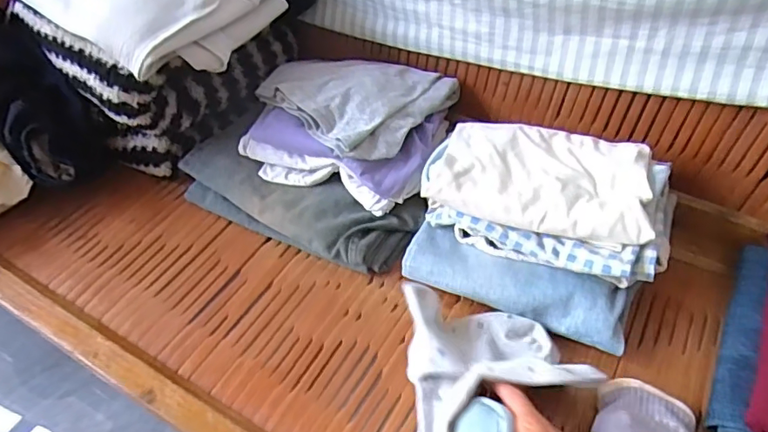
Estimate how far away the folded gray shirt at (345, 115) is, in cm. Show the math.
Opposite edges: (264, 80), (451, 106)
Actual size ≈ 23.3 cm
Apparent size = √((451 - 264)² + (106 - 80)²) = 189 px
Focal length ≈ 520 px
Depth = focal length · actual size / apparent size = 520 · 23.3 / 189 = 64.1 cm
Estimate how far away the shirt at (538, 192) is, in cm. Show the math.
Opposite edges: (429, 162), (653, 199)
Actual size ≈ 23.8 cm
Apparent size = √((653 - 429)² + (199 - 162)²) = 227 px
Depth = focal length · actual size / apparent size = 520 · 23.8 / 227 = 54.5 cm
